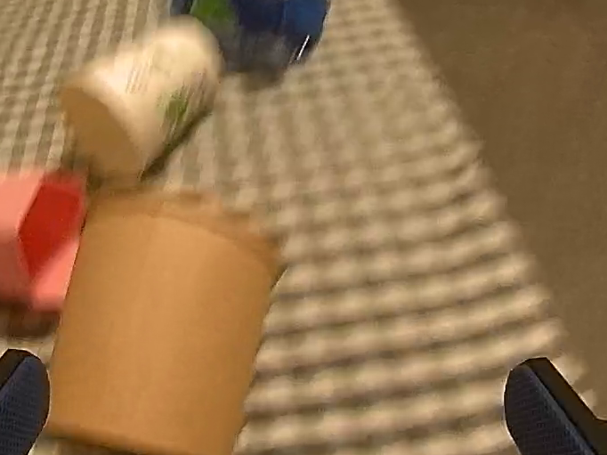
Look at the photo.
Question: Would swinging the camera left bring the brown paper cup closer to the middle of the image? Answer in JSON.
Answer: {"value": "yes"}

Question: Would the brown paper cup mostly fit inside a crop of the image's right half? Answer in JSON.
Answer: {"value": "no"}

